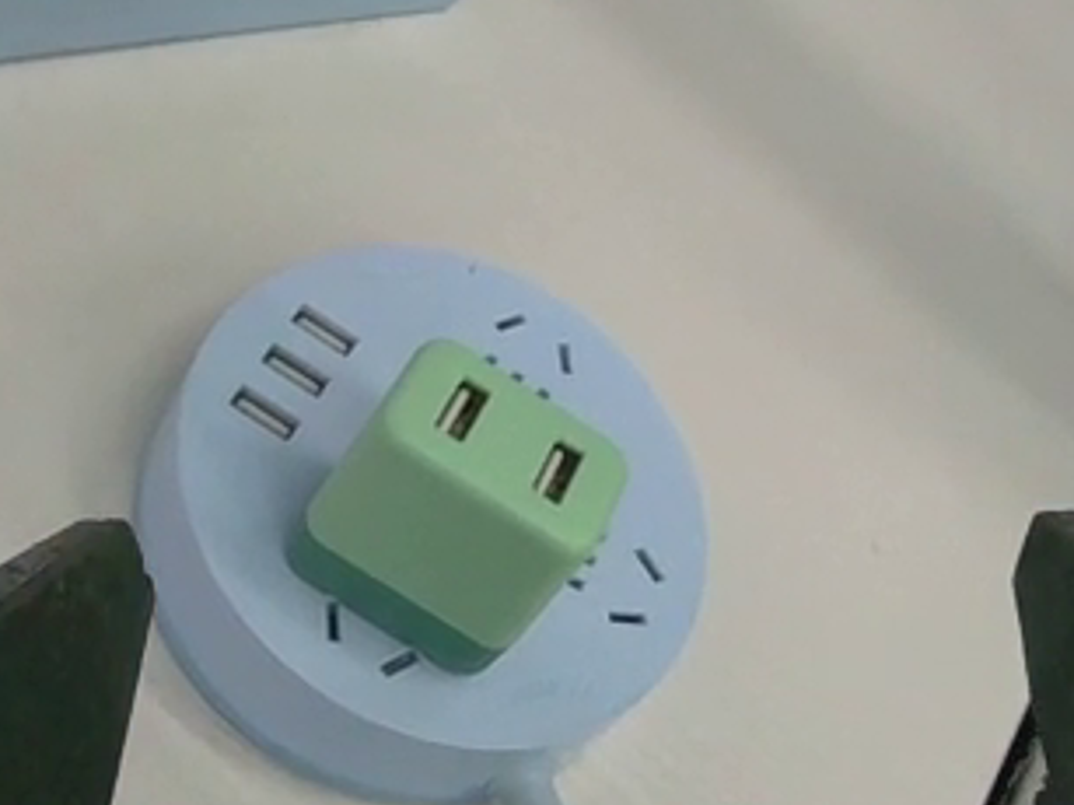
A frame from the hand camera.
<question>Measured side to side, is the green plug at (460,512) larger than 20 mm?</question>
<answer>yes</answer>
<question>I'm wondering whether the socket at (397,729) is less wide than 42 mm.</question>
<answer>no</answer>
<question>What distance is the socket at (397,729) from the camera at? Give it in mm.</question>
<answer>Its depth is about 253 mm.</answer>
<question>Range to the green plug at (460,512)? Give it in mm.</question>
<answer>I'd say 232 mm.</answer>
